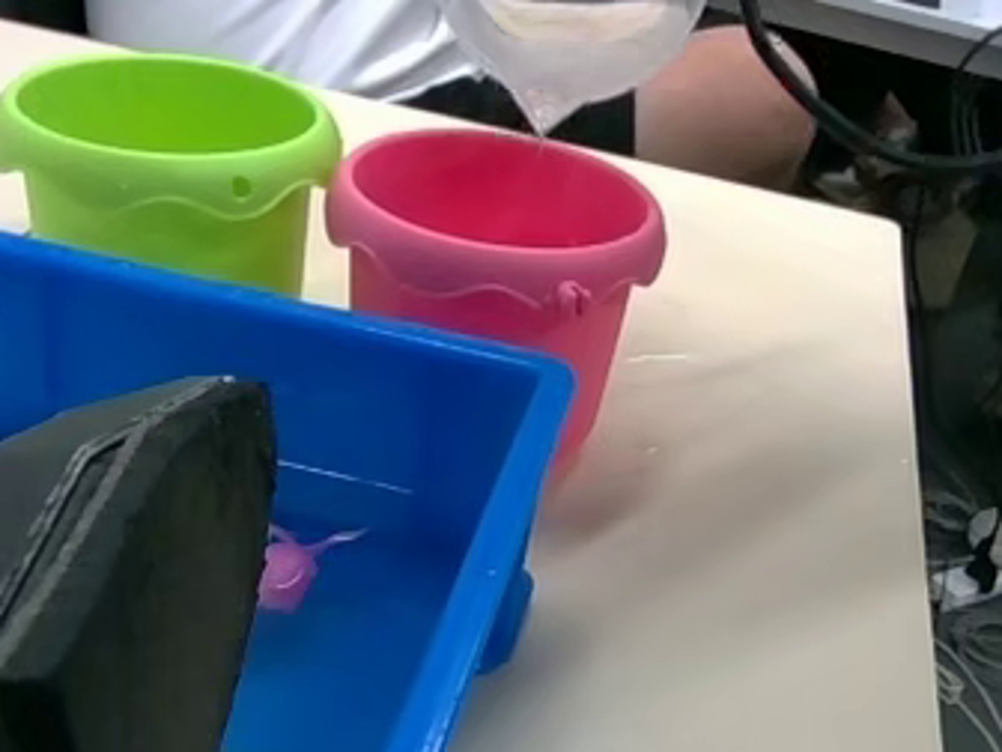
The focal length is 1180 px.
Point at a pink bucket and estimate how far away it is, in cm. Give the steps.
Position in the image: (448, 210)
Opposite edges: (364, 143), (615, 335)
Span in the image = √((615 − 364)² + (335 − 143)²) = 316 px
Physical span ≈ 10.9 cm
Depth = focal length × physical span / span in the image = 1180 × 10.9 / 316 = 40.7 cm
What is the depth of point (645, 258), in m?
0.372
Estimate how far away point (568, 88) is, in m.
0.401
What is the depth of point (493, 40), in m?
0.395
